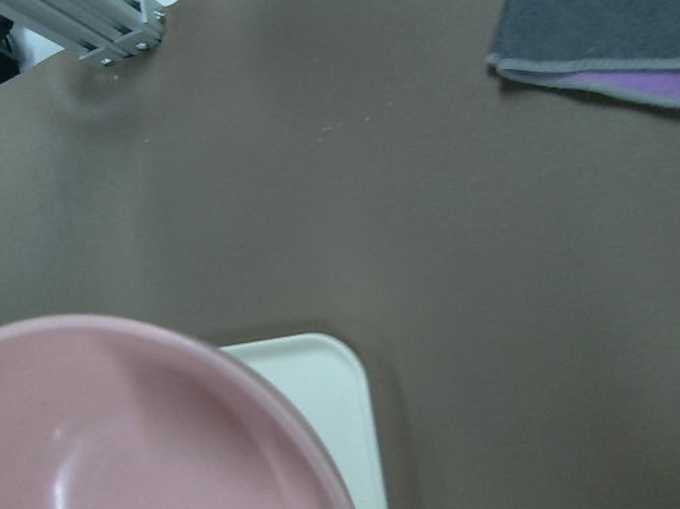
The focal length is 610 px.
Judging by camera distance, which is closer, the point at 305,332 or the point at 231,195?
the point at 305,332

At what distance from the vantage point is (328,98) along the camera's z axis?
0.398m

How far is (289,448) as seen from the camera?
0.191m

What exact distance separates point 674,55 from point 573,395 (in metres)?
0.182

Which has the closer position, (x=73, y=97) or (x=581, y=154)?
(x=581, y=154)

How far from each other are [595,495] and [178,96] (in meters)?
0.366

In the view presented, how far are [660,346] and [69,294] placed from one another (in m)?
0.397

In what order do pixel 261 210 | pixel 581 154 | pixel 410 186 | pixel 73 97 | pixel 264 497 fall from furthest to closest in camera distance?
pixel 73 97 → pixel 261 210 → pixel 410 186 → pixel 581 154 → pixel 264 497

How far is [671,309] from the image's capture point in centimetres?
31.5

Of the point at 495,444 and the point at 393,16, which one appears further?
the point at 393,16

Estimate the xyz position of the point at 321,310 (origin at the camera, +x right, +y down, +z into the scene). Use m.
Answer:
(-0.012, 0.035, 0.384)

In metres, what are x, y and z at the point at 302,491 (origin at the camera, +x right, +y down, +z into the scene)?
(-0.012, 0.074, 0.192)

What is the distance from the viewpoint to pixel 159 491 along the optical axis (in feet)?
0.655

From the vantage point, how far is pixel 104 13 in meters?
0.410

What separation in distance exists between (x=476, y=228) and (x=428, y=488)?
0.149 meters

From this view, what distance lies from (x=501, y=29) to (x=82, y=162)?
32.3 cm

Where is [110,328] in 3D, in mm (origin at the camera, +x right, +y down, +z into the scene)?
(-68, 22, 179)

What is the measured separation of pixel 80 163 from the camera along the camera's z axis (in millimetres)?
473

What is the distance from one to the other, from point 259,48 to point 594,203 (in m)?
0.241

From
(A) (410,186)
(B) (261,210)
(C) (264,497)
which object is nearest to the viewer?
(C) (264,497)

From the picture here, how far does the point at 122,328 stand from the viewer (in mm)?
180

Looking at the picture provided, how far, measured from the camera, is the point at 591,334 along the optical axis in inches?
12.87

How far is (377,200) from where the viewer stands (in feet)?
1.242
